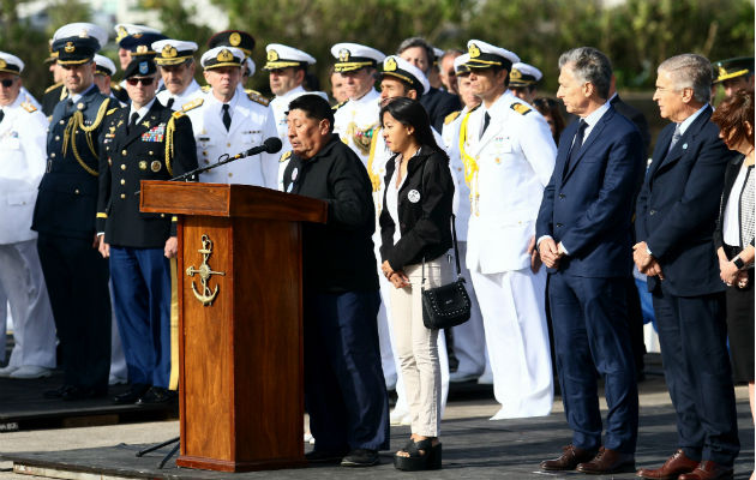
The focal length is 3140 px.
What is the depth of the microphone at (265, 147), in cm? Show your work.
Edge pixels: (233, 156), (281, 149)
Actual size across the line of sight ≈ 21.1 cm
Size in pixels = √((281 - 233)² + (156 - 149)²) = 49 px
Depth = focal length × actual size / size in pixels = 3140 × 21.1 / 49 = 1352.1 cm
